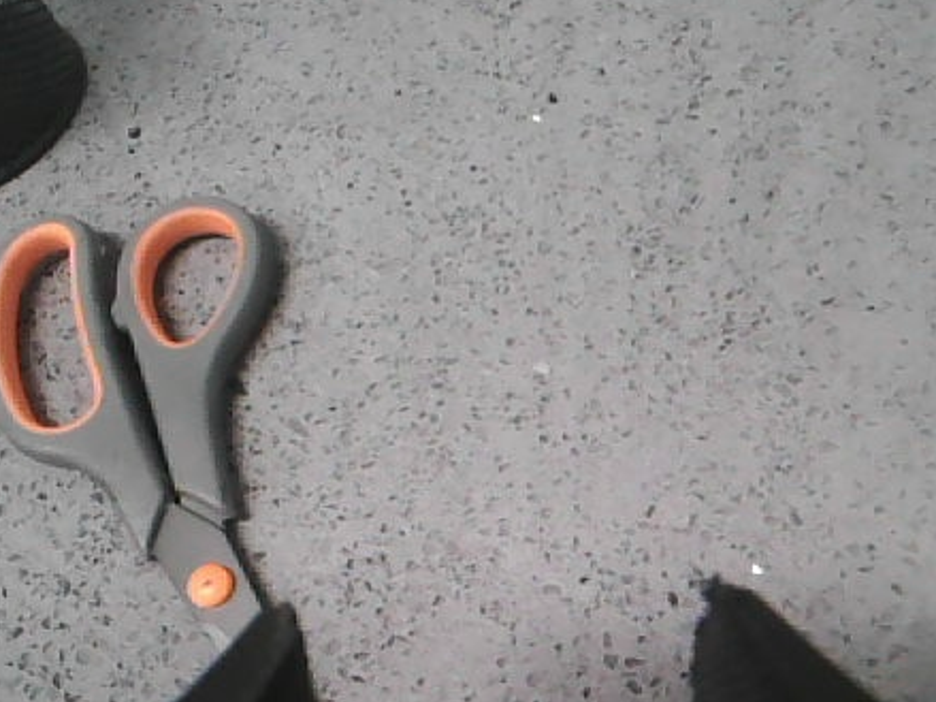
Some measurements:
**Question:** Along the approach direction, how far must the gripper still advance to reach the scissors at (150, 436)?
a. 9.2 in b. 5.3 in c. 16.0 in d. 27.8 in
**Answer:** b

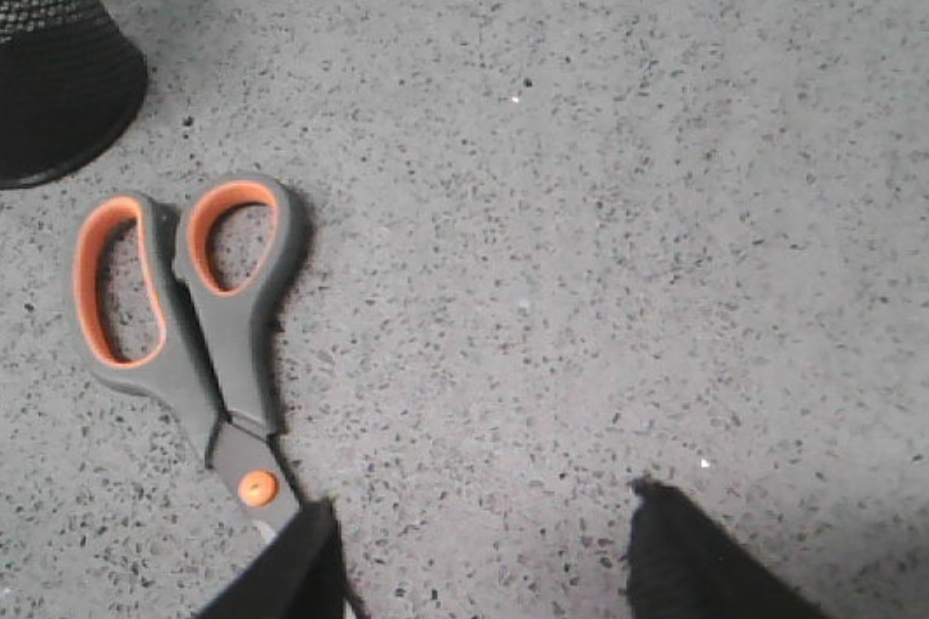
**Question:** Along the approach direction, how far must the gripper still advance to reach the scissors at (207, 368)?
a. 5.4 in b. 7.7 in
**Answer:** a

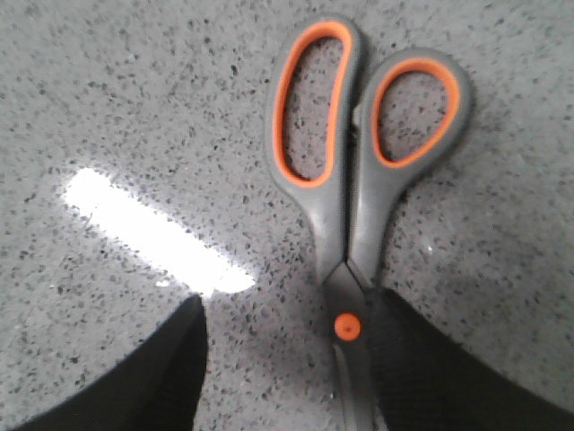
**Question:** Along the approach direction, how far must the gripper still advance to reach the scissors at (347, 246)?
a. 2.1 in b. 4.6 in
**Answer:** a

